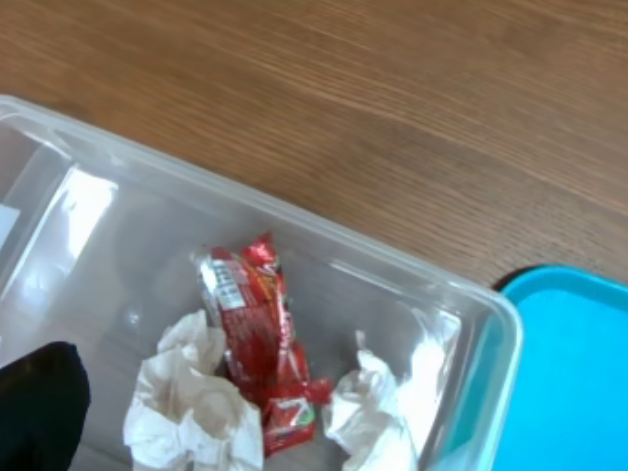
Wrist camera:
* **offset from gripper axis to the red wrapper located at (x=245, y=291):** 0.08 m left, then 0.15 m down.
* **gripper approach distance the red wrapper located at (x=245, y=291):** 0.22 m.
